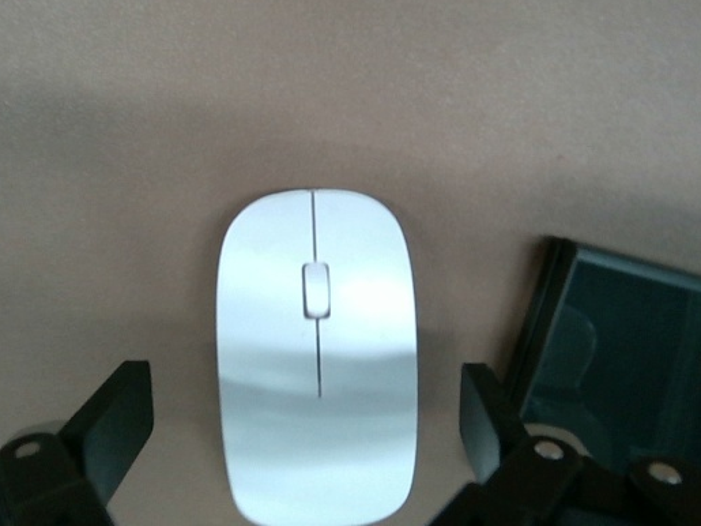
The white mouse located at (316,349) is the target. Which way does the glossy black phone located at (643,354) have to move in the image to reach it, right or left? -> left
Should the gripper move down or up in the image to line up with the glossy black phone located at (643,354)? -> up
